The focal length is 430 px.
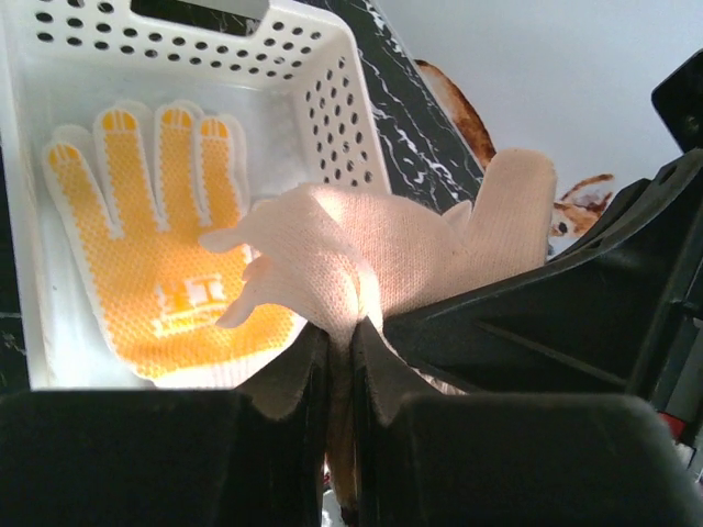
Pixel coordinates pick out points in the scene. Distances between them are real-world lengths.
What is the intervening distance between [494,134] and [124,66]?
0.426m

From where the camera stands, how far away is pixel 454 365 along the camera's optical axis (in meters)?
0.151

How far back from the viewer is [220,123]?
30.5 centimetres

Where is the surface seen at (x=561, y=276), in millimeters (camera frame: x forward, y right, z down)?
(144, 74, 3)

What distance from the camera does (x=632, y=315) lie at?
0.136m

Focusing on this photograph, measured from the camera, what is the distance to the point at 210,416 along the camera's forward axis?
0.033 metres

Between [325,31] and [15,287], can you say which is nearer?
[15,287]

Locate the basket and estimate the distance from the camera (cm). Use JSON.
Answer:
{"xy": [330, 110], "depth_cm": 33.0}

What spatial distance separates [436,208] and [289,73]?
19.6 centimetres

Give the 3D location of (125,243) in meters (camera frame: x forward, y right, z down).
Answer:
(0.254, -0.129, -0.014)

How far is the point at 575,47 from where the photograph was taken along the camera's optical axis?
0.434 m

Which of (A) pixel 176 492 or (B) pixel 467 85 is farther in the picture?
(B) pixel 467 85

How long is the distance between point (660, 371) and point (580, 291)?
0.032 meters

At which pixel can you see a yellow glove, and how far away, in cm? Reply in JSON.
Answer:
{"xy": [154, 264], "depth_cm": 26.1}

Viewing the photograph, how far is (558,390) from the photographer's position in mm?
141

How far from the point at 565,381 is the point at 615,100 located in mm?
420

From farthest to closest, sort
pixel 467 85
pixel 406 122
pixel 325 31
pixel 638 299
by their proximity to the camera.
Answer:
pixel 467 85 → pixel 406 122 → pixel 325 31 → pixel 638 299

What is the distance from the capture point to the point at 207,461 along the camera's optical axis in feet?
0.100

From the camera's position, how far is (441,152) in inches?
18.33
